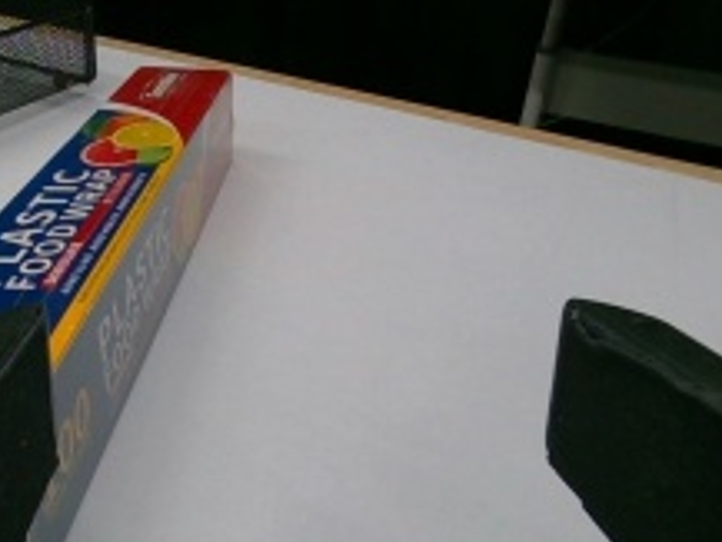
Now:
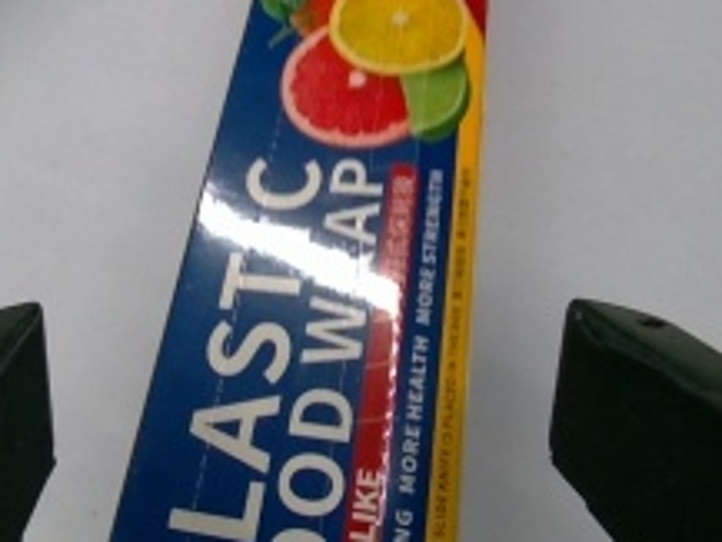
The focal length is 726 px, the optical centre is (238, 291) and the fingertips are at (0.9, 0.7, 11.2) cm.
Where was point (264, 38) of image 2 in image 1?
[79, 140]
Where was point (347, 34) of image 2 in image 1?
[119, 138]
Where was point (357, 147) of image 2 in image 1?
[109, 166]
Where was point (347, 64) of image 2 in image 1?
[115, 146]
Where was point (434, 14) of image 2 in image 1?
[162, 133]
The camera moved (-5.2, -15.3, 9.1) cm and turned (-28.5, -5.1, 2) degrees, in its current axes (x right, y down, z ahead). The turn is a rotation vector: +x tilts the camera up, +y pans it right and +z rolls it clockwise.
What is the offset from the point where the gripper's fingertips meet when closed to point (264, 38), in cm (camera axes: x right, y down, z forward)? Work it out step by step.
Match in image 1: (79, 140)
Lens distortion: small
Corrected for the turn = (79, 140) rotated by (28.5, 5.1, -2) degrees = (99, -309)
Disparity in y = -309 - 38 = -347 px
Pixels from centre = -309 - 291 = -600 px
Depth = (focal length * move down - pixels from centre * move ahead) / disparity = (726 * (-15.3) - (-600) * 9.1) / (-347) = (-11107.8 - (-5460)) / (-347) = -5647.8 / (-347) = 16.3 cm
Right of the camera = (x - centre x) * depth / focal length = (264 - 238) * 16.3 / 726 = 0.6 cm
Down from the camera = (y - centre y) * depth / focal length = (38 - 291) * 16.3 / 726 = -5.7 cm
From the fingertips = (right, down, depth) - fingertips = (0.6, -5.7, 16.3) - (0.9, 0.7, 11.2) = (-0.3, -6.4, 5.1) cm
Between the fingers? no
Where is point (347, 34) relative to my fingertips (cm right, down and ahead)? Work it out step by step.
Match in image 1: (119, 138)
Lens distortion: small
Corrected for the turn = (119, 138) rotated by (28.5, 5.1, -2) degrees = (148, -316)
Disparity in y = -316 - 34 = -350 px
Pixels from centre = -316 - 291 = -607 px
Depth = (focal length * move down - pixels from centre * move ahead) / disparity = (726 * (-15.3) - (-607) * 9.1) / (-350) = (-11107.8 - (-5523.7)) / (-350) = -5584.1 / (-350) = 16.0 cm
Right of the camera = (x - centre x) * depth / focal length = (347 - 238) * 16.0 / 726 = 2.4 cm
Down from the camera = (y - centre y) * depth / focal length = (34 - 291) * 16.0 / 726 = -5.7 cm
From the fingertips = (right, down, depth) - fingertips = (2.4, -5.7, 16.0) - (0.9, 0.7, 11.2) = (1.5, -6.4, 4.8) cm
Between the fingers? no
